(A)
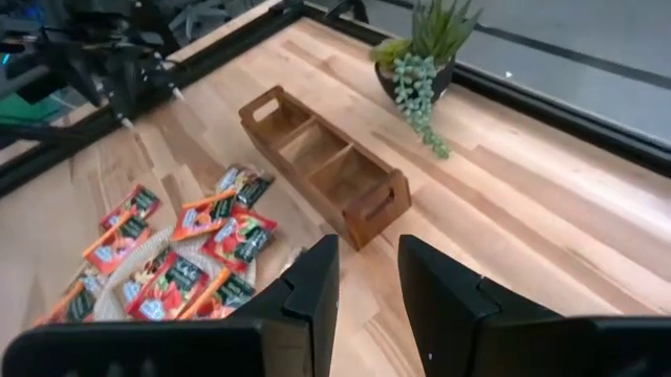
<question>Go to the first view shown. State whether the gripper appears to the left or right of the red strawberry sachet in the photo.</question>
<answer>Right</answer>
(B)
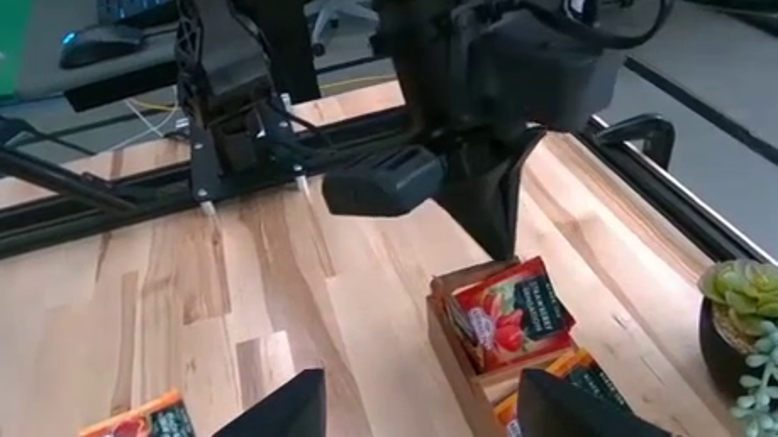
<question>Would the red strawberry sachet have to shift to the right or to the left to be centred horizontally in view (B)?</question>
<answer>Left</answer>
